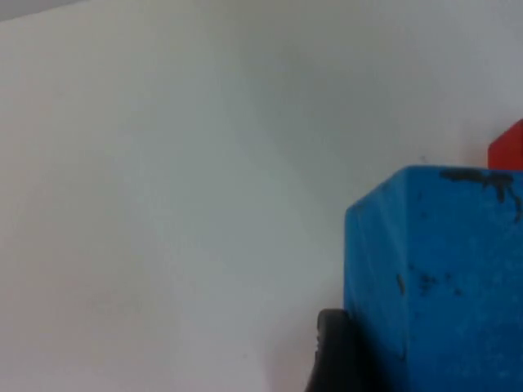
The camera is 370 mm above the tabletop.
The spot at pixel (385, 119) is 0 mm above the tabletop.
